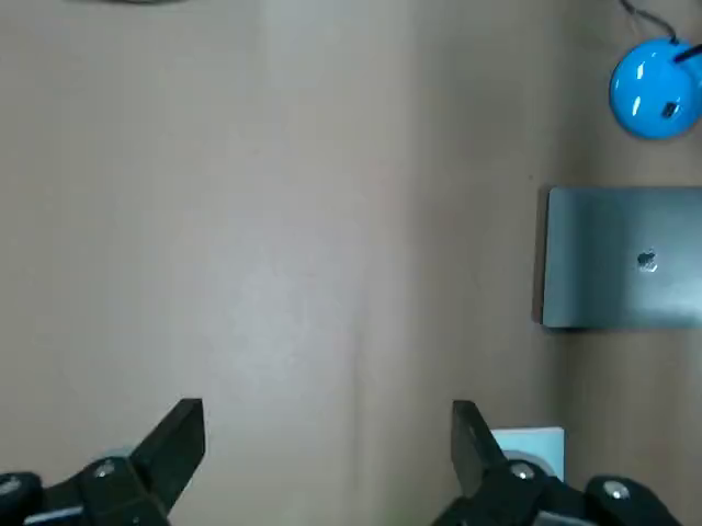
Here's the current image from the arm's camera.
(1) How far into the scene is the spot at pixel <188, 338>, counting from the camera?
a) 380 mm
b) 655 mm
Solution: b
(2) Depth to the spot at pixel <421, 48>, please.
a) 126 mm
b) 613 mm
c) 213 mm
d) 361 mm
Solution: b
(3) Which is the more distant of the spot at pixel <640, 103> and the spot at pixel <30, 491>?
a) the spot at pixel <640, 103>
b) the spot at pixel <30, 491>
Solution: a
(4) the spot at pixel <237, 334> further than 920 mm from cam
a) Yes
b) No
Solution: b
